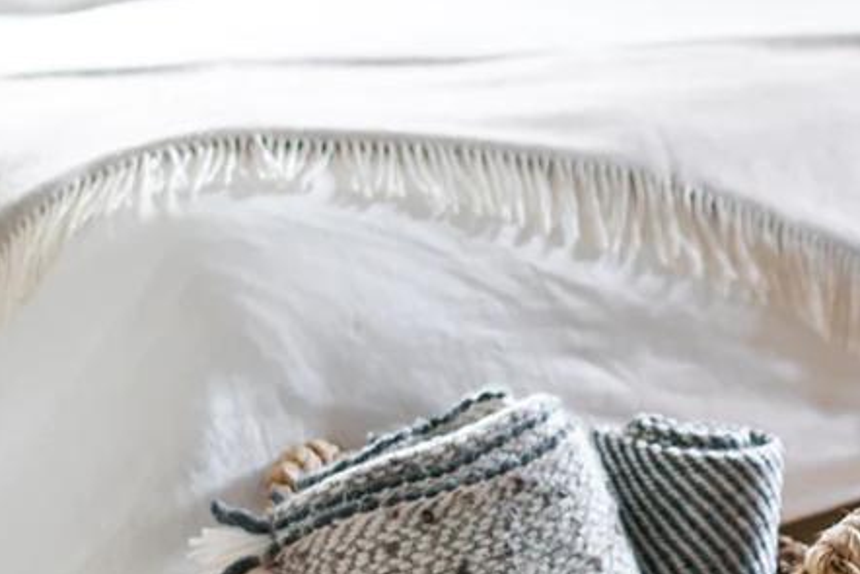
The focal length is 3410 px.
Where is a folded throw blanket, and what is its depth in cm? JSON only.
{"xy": [438, 541], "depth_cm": 251.0}
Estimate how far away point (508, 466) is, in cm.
252.7
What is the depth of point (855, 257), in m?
3.06
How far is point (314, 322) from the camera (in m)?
2.72
